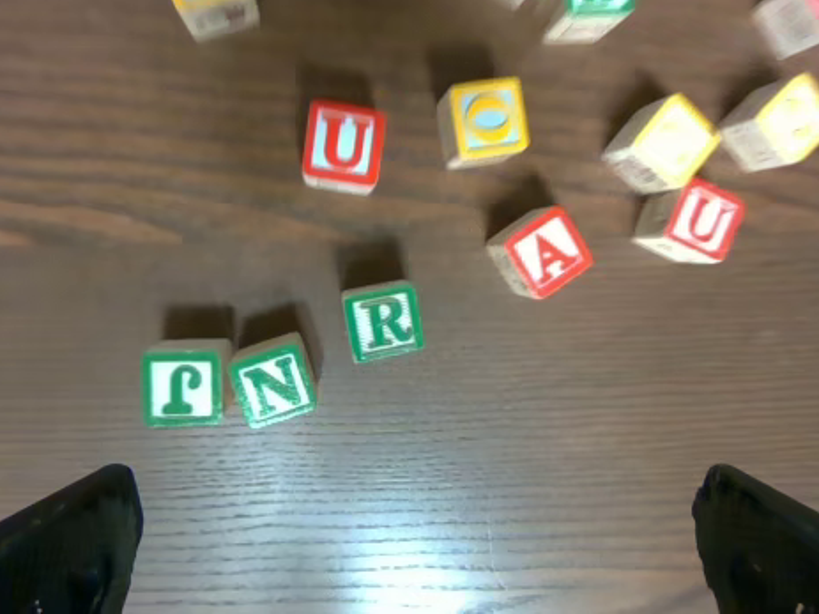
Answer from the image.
<question>A vertical partition drawn in the image halfway between the green-bordered cube at pixel x=382, y=307 and the block at pixel x=540, y=252 splits the picture in two. Which part holds the green-bordered cube at pixel x=382, y=307: right or left?</question>
<answer>left</answer>
<question>After a horizontal flip (left swapped with right), which half of the image would the block at pixel x=540, y=252 be in, left or right?</question>
<answer>left</answer>
